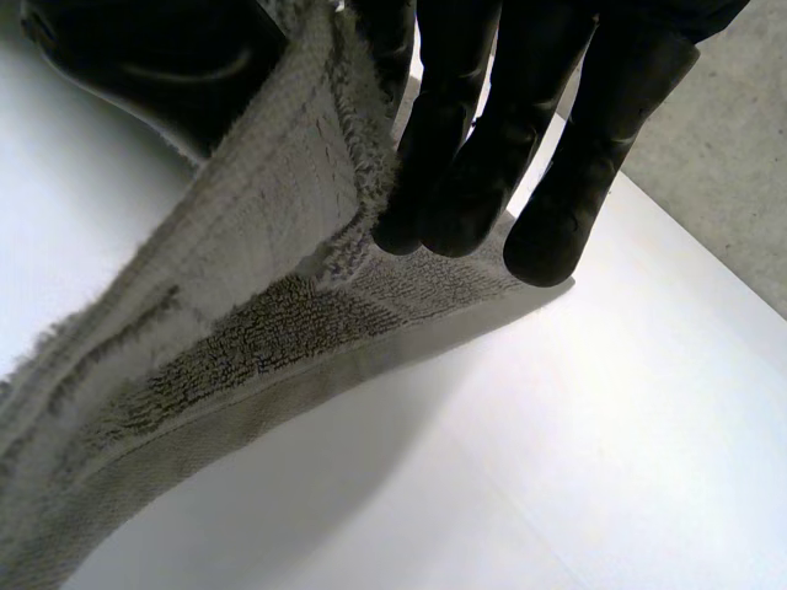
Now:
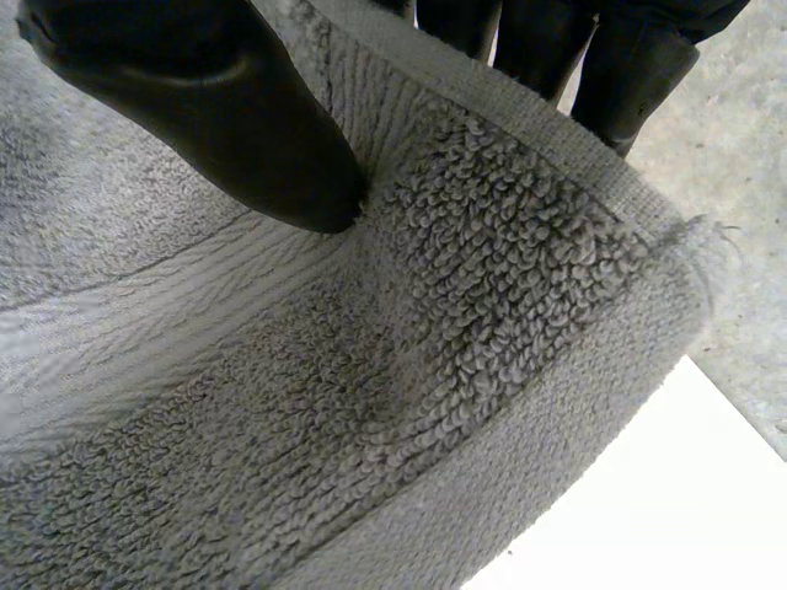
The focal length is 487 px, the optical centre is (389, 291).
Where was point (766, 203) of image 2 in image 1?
[771, 117]
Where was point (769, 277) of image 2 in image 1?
[776, 179]
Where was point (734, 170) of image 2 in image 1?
[743, 93]
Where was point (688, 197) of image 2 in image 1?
[704, 120]
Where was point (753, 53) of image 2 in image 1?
out of view
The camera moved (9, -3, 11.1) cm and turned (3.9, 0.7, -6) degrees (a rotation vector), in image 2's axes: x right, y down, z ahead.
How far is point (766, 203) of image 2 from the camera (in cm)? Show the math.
Match in image 1: (771, 117)
Lens distortion: small
Corrected for the turn = (771, 117) rotated by (-3.9, -0.7, 6) degrees = (768, 194)
Parallax in y = 194 - 203 = -9 px, too small to triangulate
Depth by eye: about 43.0 cm
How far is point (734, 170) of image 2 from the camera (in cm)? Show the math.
Match in image 1: (743, 93)
Lens distortion: small
Corrected for the turn = (743, 93) rotated by (-3.9, -0.7, 6) degrees = (743, 168)
Parallax in x = 743 - 734 = 9 px, too small to triangulate
Depth by eye: about 43.9 cm
